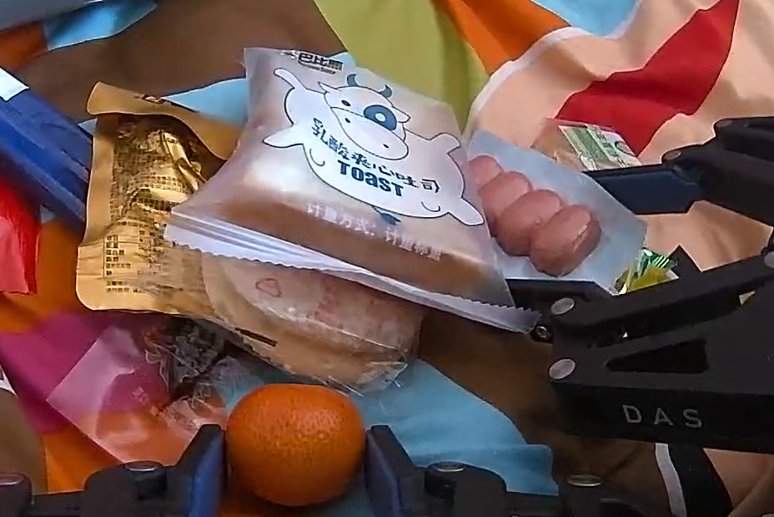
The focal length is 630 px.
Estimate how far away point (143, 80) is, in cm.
26.3
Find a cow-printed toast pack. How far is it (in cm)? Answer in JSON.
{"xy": [356, 168], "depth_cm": 19.0}
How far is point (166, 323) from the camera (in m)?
0.180
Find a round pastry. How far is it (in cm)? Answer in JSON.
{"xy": [314, 318], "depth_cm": 16.7}
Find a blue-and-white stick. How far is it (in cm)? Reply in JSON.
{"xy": [14, 126], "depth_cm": 20.4}
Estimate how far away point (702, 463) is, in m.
0.167
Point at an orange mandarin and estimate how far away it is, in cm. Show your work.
Pixel: (295, 460)
Edge pixels: (294, 384), (294, 508)
Apparent span = 508 - 384 = 124 px
Real span ≈ 2.9 cm
Depth = focal length · real span / apparent span = 630 · 2.9 / 124 = 14.7 cm
